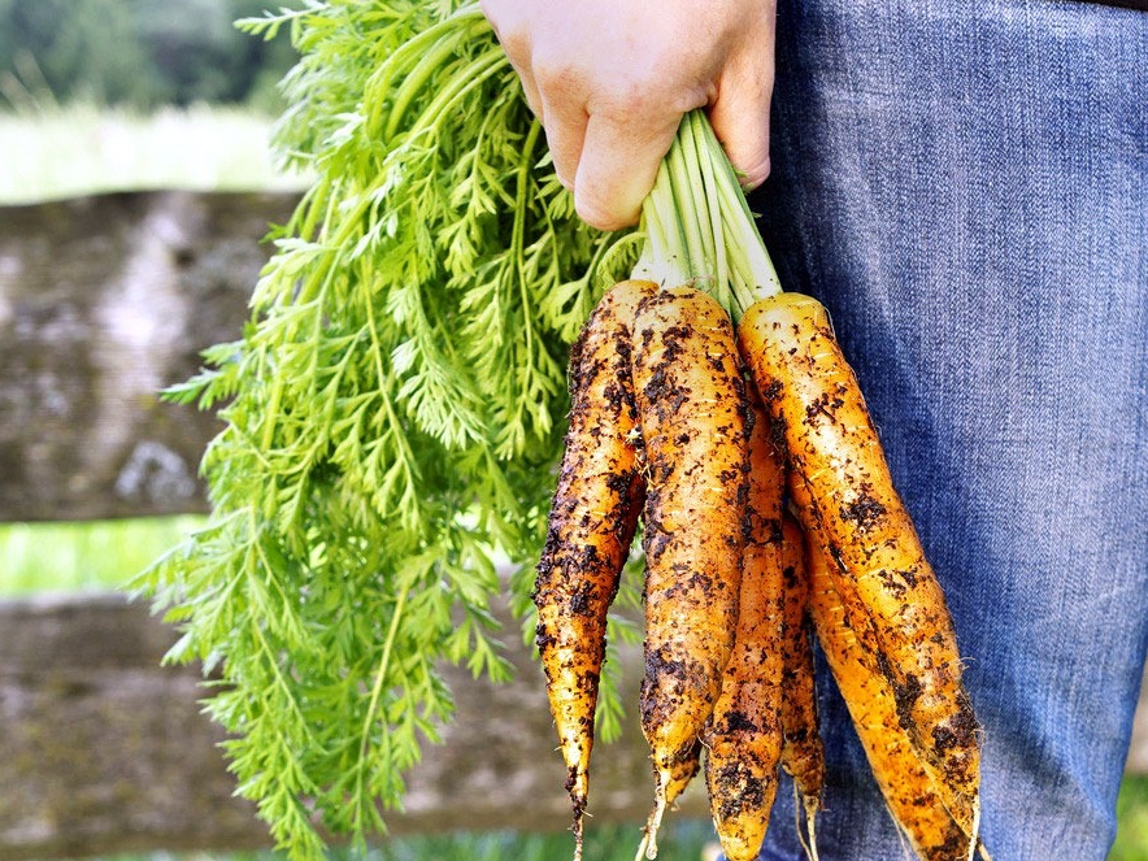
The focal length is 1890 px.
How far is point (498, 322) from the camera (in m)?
0.705
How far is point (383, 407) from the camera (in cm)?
73.3
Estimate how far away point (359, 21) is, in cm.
74.1
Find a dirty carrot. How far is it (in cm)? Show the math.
Location: (687, 522)
Opposite edges: (651, 857), (695, 290)
Apparent size = √((695 − 651)² + (857 − 290)²) = 569 px
True size ≈ 18.5 cm
Distance = focal length × true size ÷ apparent size = 1890 × 18.5 ÷ 569 = 61.4 cm
